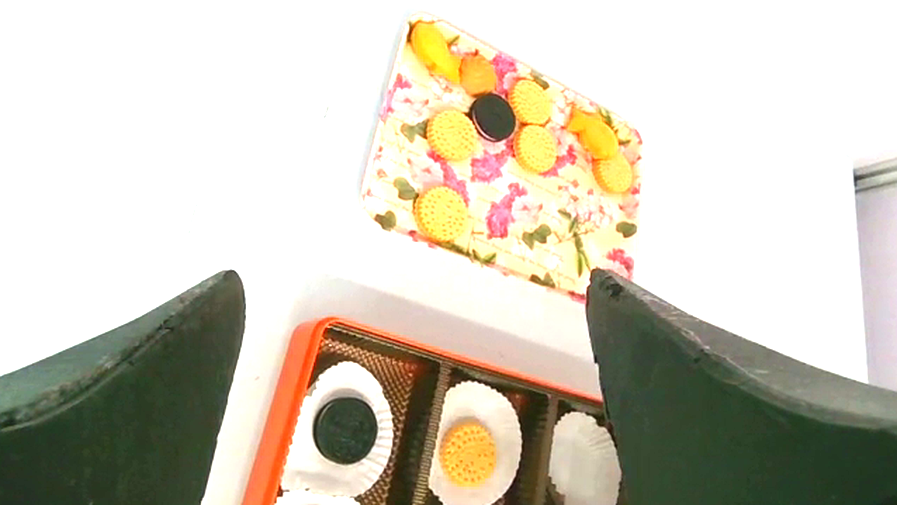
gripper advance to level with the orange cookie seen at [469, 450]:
7.6 cm
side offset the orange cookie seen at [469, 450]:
right by 4.1 cm
